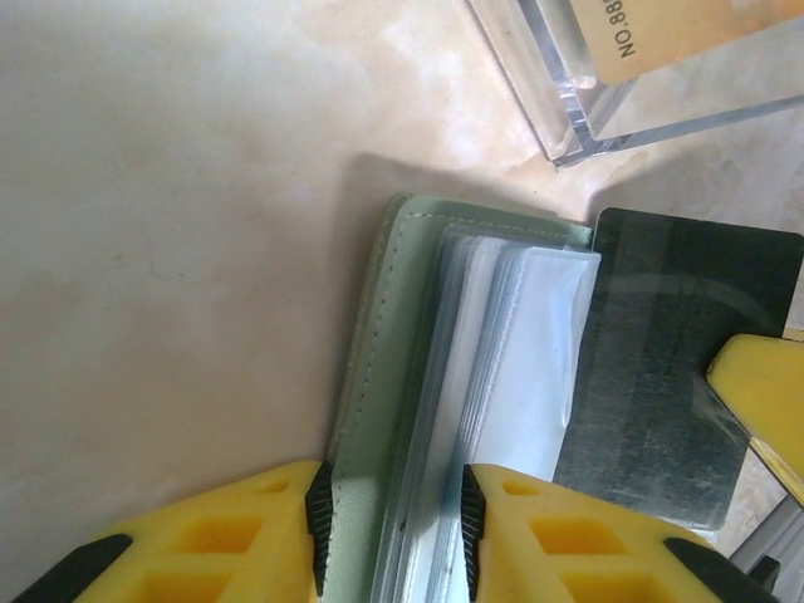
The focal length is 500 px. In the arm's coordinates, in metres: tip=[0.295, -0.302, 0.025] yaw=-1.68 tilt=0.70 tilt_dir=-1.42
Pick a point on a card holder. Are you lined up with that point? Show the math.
Card holder: pixel (372, 377)
Spot straight below the gripper: (393, 482)
Gap right in the picture ≈ -0.001 m
Gap up in the picture ≈ 0.021 m
Picture right, in the arm's axes = (cos(yaw), sin(yaw)) = (cos(-1.68), sin(-1.68)) = (-0.109, -0.994)
Picture up, in the arm's axes = (-sin(yaw), cos(yaw)) = (0.994, -0.109)
Move = gap right * picture right + gap up * picture up = -0.001 * (-0.109, -0.994) + 0.021 * (0.994, -0.109) = (0.021, -0.001) m
Target = tip + move = (0.295, -0.302) + (0.021, -0.001) = (0.316, -0.303) m
Length of the move = sqrt(0.021^2 + (-0.001)^2) = 0.021 m
Lined up (within 0.02 m)? 0.021 >= 0.02, so no
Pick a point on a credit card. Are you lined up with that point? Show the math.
Credit card: pixel (677, 377)
Spot straight below the gripper: (393, 482)
Gap right in the picture ≈ 0.083 m
Gap up in the picture ≈ 0.005 m
Picture right, in the arm's axes = (cos(yaw), sin(yaw)) = (cos(-1.68), sin(-1.68)) = (-0.109, -0.994)
Picture up, in the arm's axes = (-sin(yaw), cos(yaw)) = (0.994, -0.109)
Move = gap right * picture right + gap up * picture up = 0.083 * (-0.109, -0.994) + 0.005 * (0.994, -0.109) = (-0.004, -0.083) m
Target = tip + move = (0.295, -0.302) + (-0.004, -0.083) = (0.291, -0.385) m
Length of the move = sqrt((-0.004)^2 + (-0.083)^2) = 0.083 m
Lined up (within 0.02 m)? 0.083 >= 0.02, so no
